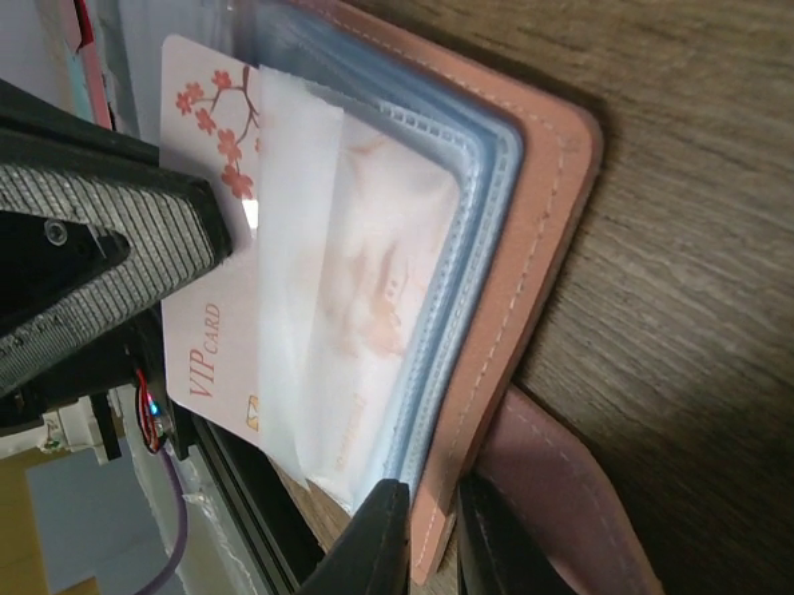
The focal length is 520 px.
Q: Hit the white card at x=234, y=322 sideways toward the farthest side edge of the frame. Which way is that, right or left?
A: right
Q: If the robot grabbed at the view's centre and missed the white card at x=234, y=322, which way should the next attempt move, right or left?
A: left
Q: After turning this image 90 degrees to the left, is the open card holder at x=542, y=187 in the top or bottom half?
A: top
